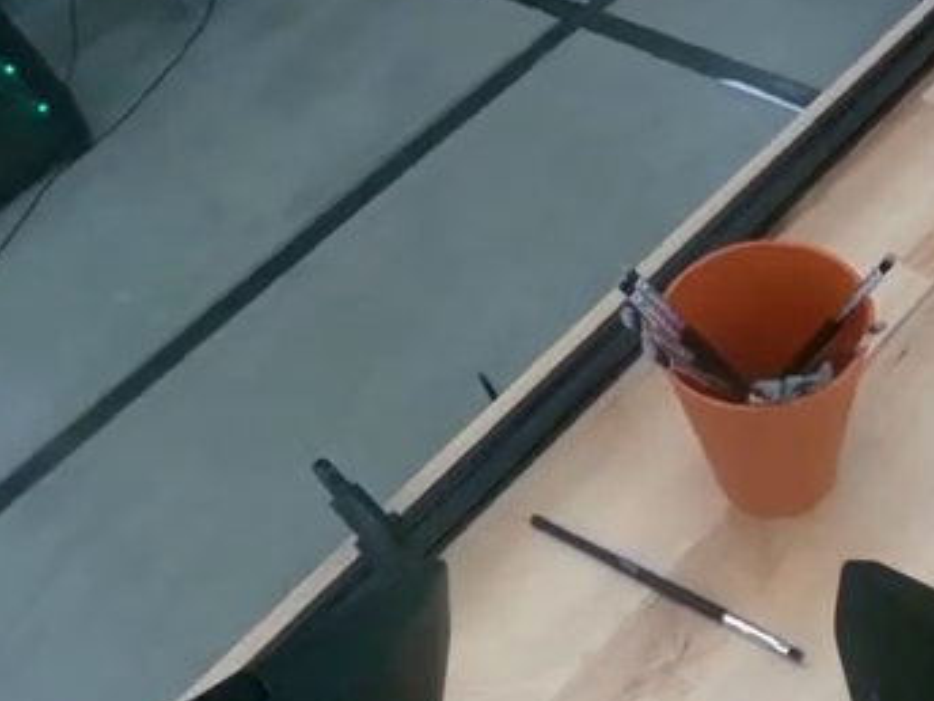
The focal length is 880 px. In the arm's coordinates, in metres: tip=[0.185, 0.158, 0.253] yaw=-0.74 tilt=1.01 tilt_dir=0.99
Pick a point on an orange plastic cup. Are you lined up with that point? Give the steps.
Orange plastic cup: pixel (758, 292)
Where the gripper would land if lowered straight down: below the picture
Offset right in the picture ≈ 0.021 m
Offset up in the picture ≈ 0.214 m
Picture right, in the arm's axes = (cos(yaw), sin(yaw)) = (cos(-0.74), sin(-0.74)) = (0.738, -0.674)
Picture up, in the arm's axes = (-sin(yaw), cos(yaw)) = (0.674, 0.738)
Move = offset right × picture right + offset up × picture up = 0.021 × (0.738, -0.674) + 0.214 × (0.674, 0.738) = (0.160, 0.144) m
Goal = tip + move = (0.185, 0.158) + (0.160, 0.144) = (0.345, 0.302) m
Distance to move = √(0.160² + 0.144²) = 0.215 m
Lined up (within 0.02 m)? 0.215 ≥ 0.02, so no
